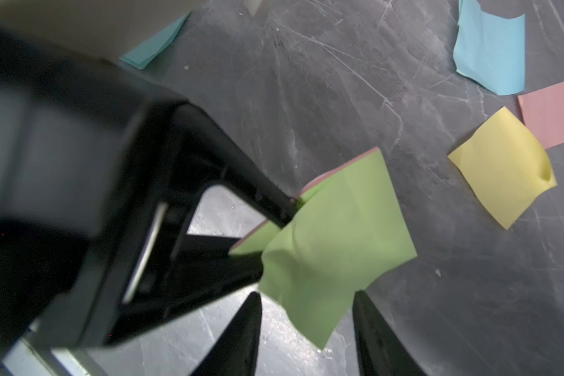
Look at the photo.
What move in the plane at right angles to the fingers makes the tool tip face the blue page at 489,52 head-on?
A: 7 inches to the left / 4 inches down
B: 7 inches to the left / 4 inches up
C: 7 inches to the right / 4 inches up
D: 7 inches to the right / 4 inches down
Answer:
C
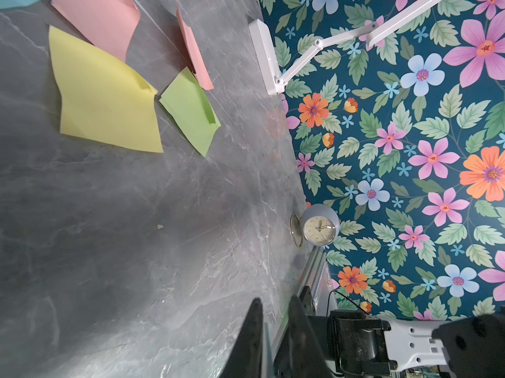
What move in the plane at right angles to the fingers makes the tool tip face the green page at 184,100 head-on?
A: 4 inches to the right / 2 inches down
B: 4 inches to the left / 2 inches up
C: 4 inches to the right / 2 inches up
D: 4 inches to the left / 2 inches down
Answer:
B
